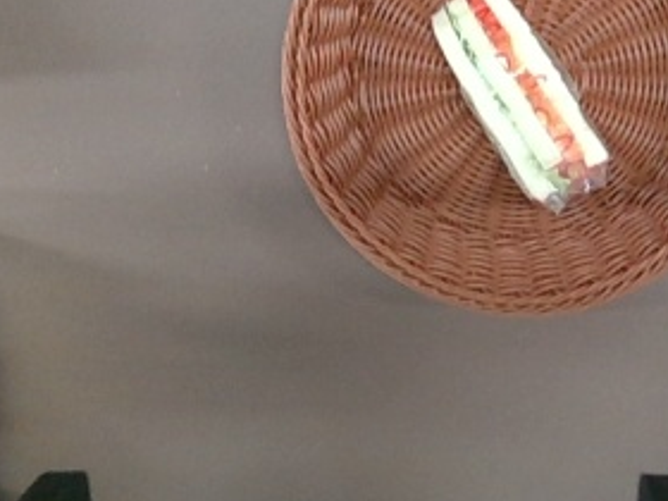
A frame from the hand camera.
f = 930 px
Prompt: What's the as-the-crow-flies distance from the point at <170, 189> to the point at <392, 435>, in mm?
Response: Somewhere around 235 mm.

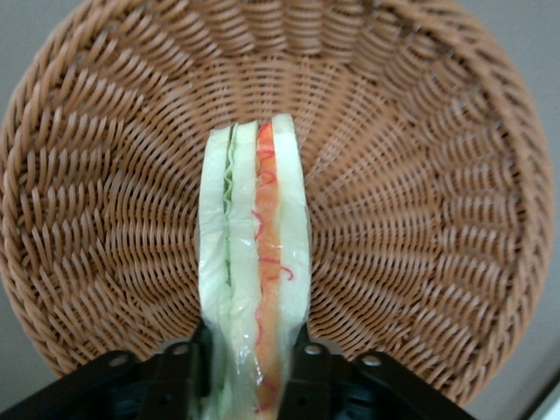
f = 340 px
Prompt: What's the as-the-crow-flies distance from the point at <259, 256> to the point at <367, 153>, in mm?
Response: Somewhere around 101 mm.

